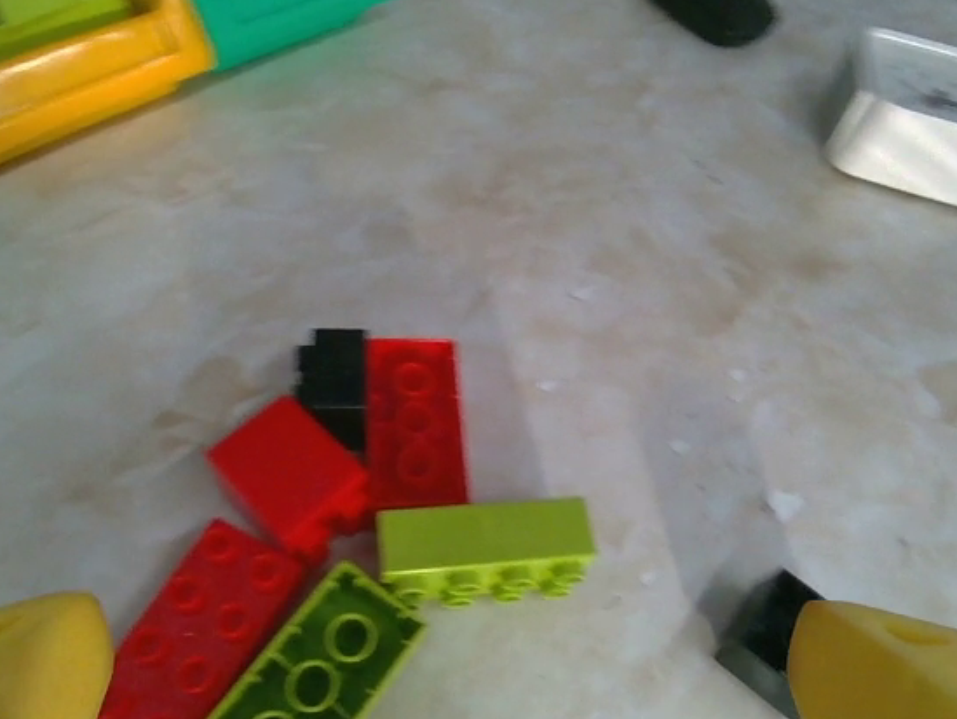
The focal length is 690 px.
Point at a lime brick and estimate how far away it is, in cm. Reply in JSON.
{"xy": [487, 547], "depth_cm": 20.0}
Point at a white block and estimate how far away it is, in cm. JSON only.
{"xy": [926, 117], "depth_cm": 32.8}
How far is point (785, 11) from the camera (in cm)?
45.4
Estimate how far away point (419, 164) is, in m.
0.33
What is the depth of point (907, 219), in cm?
35.0
